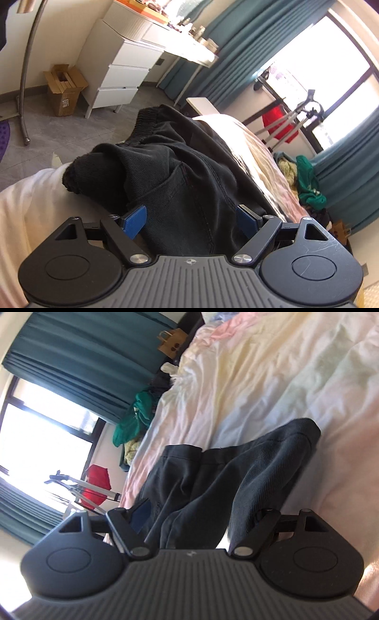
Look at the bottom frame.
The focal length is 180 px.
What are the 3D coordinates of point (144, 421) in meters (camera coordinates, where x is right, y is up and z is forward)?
(-0.393, 0.307, 1.368)

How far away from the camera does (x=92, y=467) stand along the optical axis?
53.28 inches

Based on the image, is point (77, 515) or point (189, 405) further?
point (189, 405)

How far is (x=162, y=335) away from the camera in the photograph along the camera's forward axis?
1.335m

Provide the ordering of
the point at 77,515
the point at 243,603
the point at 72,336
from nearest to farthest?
the point at 243,603 < the point at 77,515 < the point at 72,336

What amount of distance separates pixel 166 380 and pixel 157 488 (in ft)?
3.647

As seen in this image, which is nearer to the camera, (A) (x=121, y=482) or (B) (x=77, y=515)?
(B) (x=77, y=515)

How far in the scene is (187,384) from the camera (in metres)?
0.551

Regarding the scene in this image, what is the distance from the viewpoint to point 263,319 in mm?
329

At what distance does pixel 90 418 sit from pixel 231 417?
181.9 cm

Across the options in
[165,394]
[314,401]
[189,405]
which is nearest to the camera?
[314,401]

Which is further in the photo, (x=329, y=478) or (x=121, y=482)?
(x=121, y=482)

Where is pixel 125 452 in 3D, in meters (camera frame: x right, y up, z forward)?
(-0.621, 0.062, 1.534)

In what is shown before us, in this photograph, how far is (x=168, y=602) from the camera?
35 millimetres

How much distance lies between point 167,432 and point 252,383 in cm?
32.0

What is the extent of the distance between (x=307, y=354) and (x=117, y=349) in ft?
5.955

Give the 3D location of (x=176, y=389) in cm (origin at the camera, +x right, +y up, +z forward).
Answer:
(-6.1, 25.8, 61.0)

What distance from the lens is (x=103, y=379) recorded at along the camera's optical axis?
1435 millimetres

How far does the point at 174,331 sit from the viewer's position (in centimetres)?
129.0

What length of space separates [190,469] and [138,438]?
1.321 metres

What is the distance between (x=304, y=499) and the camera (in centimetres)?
14.8

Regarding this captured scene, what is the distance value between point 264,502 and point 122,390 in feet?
5.778

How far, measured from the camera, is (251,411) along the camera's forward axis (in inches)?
10.76
